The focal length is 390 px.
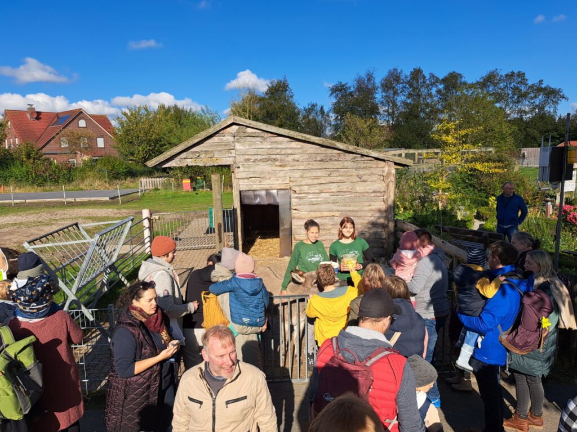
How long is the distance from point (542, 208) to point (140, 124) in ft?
112

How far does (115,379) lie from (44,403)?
579 millimetres

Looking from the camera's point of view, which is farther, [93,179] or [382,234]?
[93,179]

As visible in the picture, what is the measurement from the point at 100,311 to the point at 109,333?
2.49 metres

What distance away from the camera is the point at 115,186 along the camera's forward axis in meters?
37.7

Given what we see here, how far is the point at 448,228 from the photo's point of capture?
11703mm

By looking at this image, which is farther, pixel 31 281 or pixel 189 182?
pixel 189 182

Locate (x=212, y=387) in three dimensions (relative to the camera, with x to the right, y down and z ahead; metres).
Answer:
(-0.50, 1.14, 2.57)

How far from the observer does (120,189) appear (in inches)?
1410

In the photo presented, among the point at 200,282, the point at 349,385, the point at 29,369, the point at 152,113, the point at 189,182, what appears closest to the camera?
the point at 349,385

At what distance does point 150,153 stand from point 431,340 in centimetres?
3873

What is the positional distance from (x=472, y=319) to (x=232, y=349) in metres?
2.22

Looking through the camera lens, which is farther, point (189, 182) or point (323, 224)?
point (189, 182)

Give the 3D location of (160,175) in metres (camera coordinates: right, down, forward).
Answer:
(-13.56, -4.28, 41.19)

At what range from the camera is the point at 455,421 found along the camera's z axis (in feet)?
13.2

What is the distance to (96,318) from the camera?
710 centimetres

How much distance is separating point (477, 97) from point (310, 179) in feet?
61.6

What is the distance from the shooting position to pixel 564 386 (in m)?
4.68

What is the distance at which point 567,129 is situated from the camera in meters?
6.86

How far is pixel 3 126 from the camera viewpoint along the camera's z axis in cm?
3506

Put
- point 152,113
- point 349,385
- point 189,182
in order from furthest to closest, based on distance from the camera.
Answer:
point 152,113
point 189,182
point 349,385

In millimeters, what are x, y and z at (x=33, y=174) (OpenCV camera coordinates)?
(-23839, -3872, 36250)

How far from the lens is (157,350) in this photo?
318 centimetres
